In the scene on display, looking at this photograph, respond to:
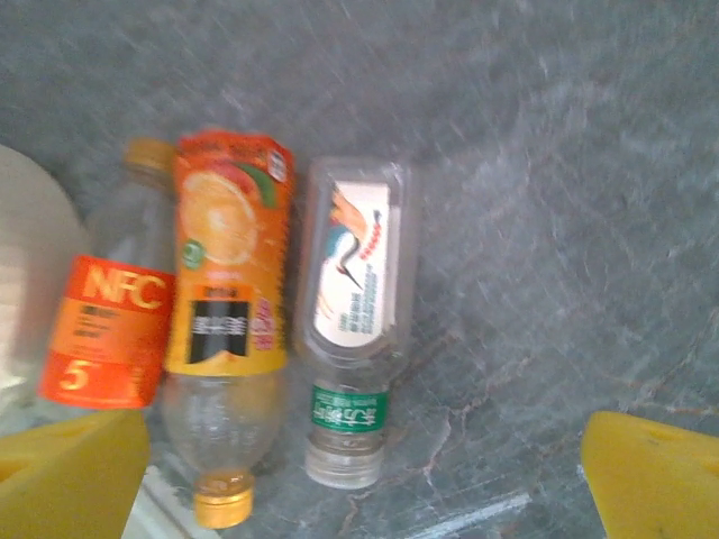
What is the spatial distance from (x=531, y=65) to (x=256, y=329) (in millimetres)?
218

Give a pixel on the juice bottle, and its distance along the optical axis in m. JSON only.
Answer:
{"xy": [225, 337], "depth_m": 0.214}

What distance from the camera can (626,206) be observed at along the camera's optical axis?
24.6cm

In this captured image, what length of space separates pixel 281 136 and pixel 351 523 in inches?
9.45

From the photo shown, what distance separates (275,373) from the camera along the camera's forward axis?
0.753 ft

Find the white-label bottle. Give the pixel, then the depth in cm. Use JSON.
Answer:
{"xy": [354, 326], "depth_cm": 20.7}

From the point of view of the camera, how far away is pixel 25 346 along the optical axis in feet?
0.786

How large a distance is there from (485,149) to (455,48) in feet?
0.216

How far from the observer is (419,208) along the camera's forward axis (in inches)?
10.35

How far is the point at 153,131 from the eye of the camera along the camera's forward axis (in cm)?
29.2

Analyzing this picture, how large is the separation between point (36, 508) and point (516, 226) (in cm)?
24.1

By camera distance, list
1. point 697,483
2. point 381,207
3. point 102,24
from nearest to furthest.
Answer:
point 697,483, point 381,207, point 102,24

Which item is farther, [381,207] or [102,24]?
[102,24]

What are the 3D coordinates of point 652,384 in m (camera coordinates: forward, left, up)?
(0.238, -0.158, -0.065)

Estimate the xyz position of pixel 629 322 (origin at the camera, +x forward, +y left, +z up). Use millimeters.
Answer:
(242, -148, -32)

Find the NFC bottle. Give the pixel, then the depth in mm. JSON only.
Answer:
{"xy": [107, 331], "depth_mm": 225}

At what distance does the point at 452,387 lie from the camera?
254 millimetres

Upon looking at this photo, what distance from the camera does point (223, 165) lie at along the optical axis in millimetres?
218

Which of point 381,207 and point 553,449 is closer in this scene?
point 381,207

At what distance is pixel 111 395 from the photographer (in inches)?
8.84
